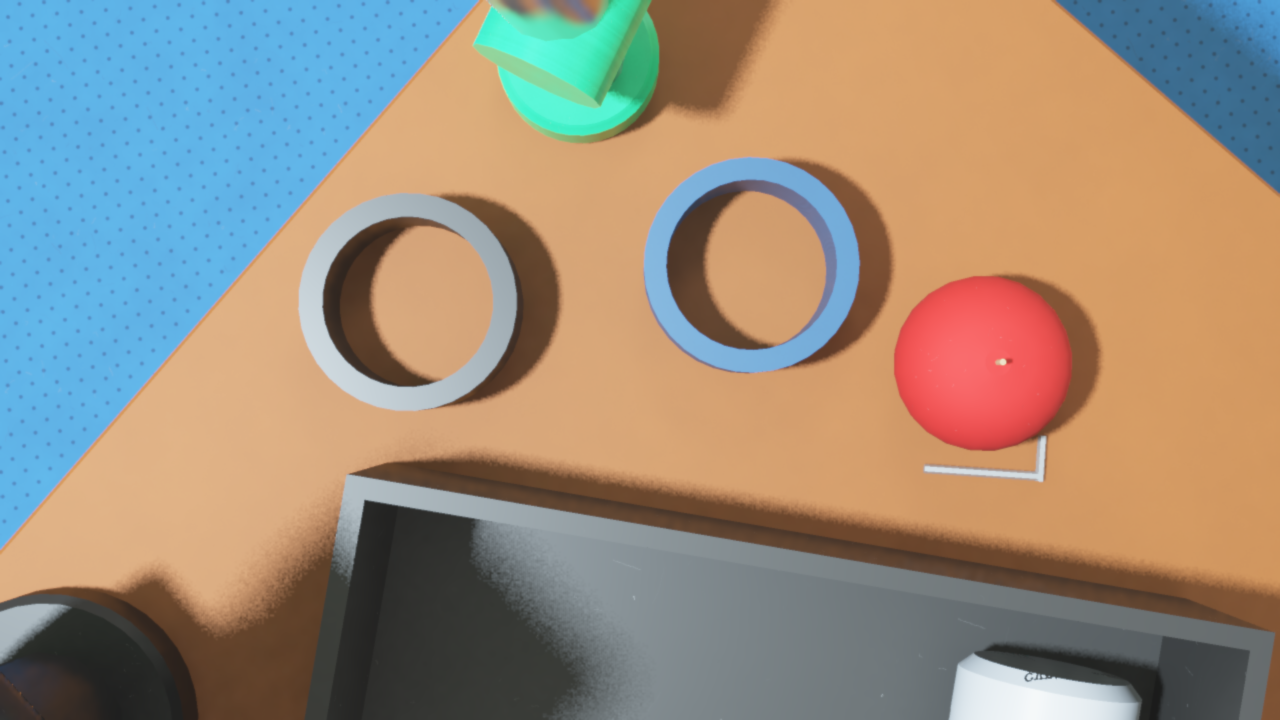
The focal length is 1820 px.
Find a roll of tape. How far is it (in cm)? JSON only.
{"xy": [334, 272], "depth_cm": 82.4}
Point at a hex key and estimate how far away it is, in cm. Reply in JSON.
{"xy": [997, 472], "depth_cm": 85.1}
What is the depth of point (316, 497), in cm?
85.5
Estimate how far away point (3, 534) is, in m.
1.65
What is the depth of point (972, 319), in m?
0.79
